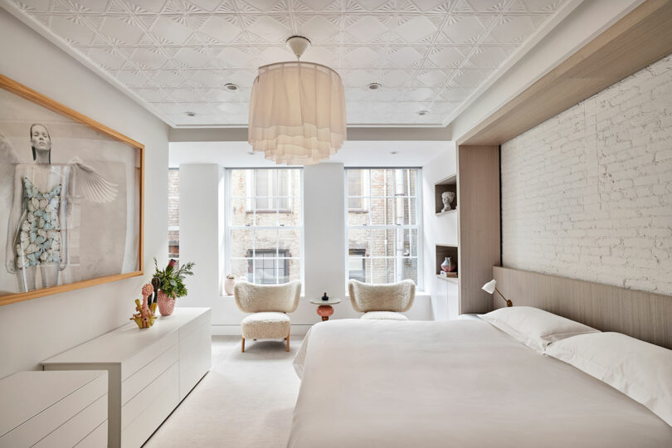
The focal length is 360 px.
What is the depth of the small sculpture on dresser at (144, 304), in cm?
297.1
